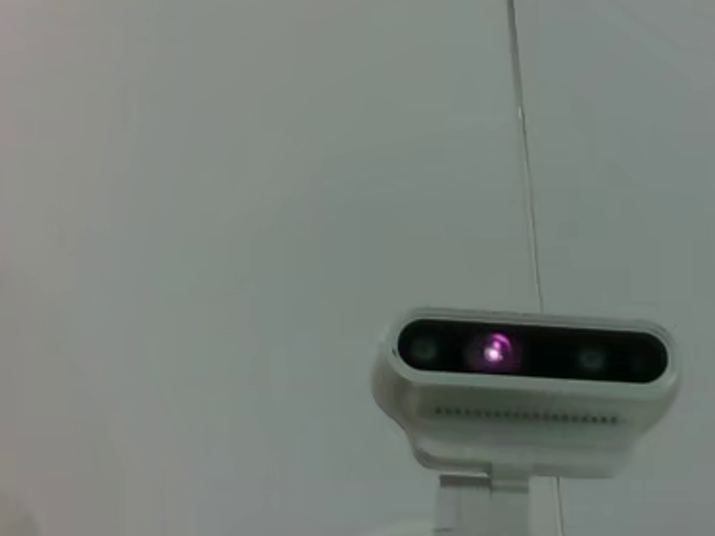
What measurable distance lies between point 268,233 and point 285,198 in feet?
0.086

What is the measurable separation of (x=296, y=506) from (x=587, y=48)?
36.5cm

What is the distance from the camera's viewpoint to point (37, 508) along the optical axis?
0.800 metres

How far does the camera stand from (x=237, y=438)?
79.2 centimetres

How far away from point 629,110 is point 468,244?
0.141 meters

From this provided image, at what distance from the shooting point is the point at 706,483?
0.756 metres

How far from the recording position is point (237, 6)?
0.811m

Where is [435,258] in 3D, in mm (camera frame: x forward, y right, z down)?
(784, 52, -7)

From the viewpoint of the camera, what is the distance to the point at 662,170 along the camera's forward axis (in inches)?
30.31

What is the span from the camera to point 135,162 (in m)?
0.813

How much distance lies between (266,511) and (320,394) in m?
0.087

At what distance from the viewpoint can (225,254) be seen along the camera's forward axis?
31.54 inches

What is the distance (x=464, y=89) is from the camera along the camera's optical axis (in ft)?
2.588

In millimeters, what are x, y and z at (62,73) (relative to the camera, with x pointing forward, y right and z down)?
(823, -199, -131)

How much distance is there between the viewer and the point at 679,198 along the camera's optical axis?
768 mm

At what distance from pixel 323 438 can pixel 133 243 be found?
18.6cm

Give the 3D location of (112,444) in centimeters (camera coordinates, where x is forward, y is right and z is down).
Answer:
(80.1, -16.5, 12.0)

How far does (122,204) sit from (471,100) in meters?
0.247
